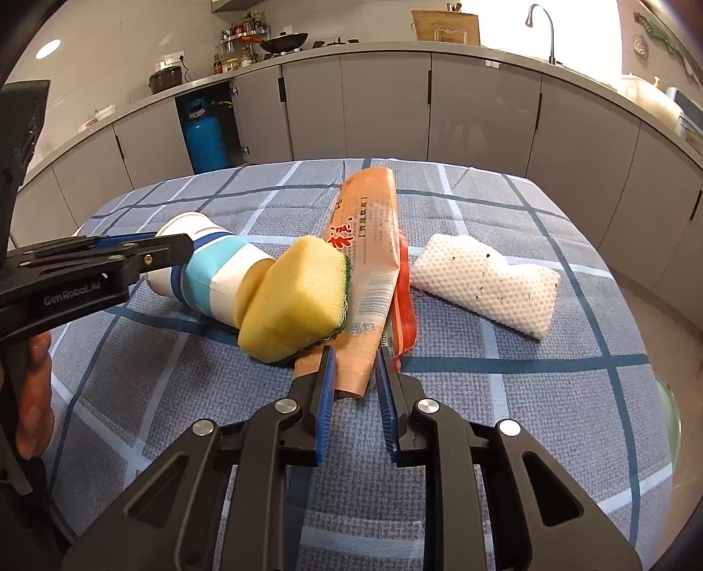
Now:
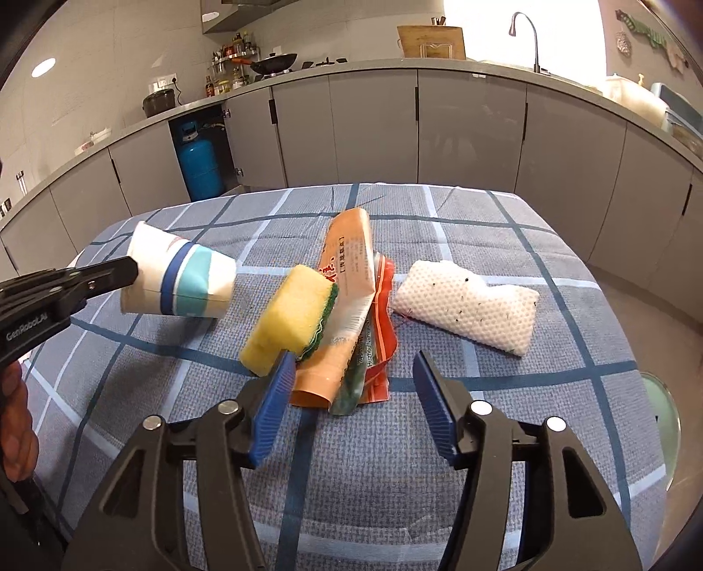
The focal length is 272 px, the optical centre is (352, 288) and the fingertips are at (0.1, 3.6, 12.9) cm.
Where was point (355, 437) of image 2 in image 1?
[367, 419]
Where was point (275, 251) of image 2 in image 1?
[283, 221]
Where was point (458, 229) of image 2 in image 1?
[474, 208]
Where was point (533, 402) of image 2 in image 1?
[552, 389]
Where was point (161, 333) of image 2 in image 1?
[158, 305]
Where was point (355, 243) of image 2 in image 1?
[380, 207]
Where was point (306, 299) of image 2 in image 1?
[326, 275]
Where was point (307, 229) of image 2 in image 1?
[317, 200]
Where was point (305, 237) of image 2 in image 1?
[315, 207]
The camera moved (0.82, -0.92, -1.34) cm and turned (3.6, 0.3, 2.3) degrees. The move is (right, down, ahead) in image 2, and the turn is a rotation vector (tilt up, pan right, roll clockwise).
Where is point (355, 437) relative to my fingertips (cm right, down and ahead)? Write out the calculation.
In image 1: (367, 419)
Lens distortion: significant, but it mostly cancels in the depth
Corrected for the turn = (367, 419) rotated by (-3.6, -0.3, -2.3) degrees = (372, 440)
Shift in x = 372 - 355 = 17 px
Pixels from centre = 372 - 352 = 20 px
Depth = (focal length · move right - pixels from centre · move ahead) / shift = (272 · 0.82 - 20 · (-1.34)) / 17 = (223.04 - (-26.8)) / 17 = 249.84 / 17 = 14.7 cm
Right of the camera ≈ 0.2 cm
Down from the camera ≈ 9.0 cm
From the fingertips = (right, down, depth) - fingertips = (0.2, 9.0, 14.7) - (0.1, 3.6, 12.9) = (0.1, 5.4, 1.8) cm
Between the fingers? no
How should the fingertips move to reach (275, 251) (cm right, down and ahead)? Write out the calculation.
In image 1: (283, 221)
Lens distortion: small
Corrected for the turn = (283, 221) rotated by (-3.6, -0.3, -2.3) degrees = (280, 242)
Shift in y = 242 - 251 = -9 px, too small to triangulate
Estimated depth ≈ 27.3 cm
Right of the camera ≈ -7.9 cm
Down from the camera ≈ -3.8 cm
From the fingertips = (right, down, depth) - fingertips = (-7.9, -3.8, 27.3) - (0.1, 3.6, 12.9) = (-8.0, -7.4, 14.4) cm
Between the fingers? no
